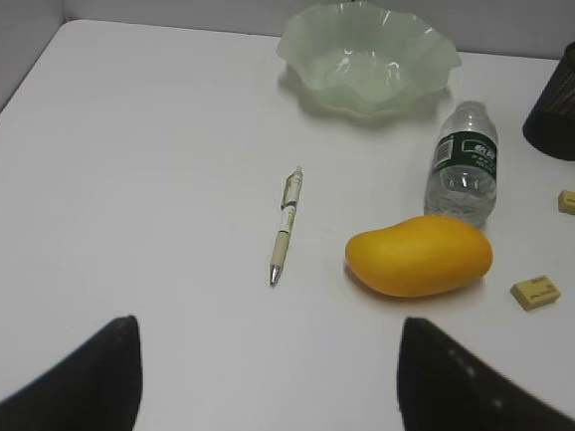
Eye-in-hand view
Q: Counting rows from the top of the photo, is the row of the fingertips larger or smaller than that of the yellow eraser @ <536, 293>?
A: Larger
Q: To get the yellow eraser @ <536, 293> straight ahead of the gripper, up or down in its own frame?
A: Down
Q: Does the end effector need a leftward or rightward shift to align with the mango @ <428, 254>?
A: Right
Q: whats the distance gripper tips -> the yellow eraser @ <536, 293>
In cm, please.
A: 37.4 cm
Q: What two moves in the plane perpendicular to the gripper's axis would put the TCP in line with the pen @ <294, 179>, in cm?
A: 3.3 cm right, then 6.2 cm down
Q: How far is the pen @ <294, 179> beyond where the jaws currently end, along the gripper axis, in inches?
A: 14.7 in
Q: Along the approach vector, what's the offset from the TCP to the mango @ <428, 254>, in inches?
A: 9.8 in
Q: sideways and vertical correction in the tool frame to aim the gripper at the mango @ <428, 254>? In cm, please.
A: 12.9 cm right, then 8.6 cm down
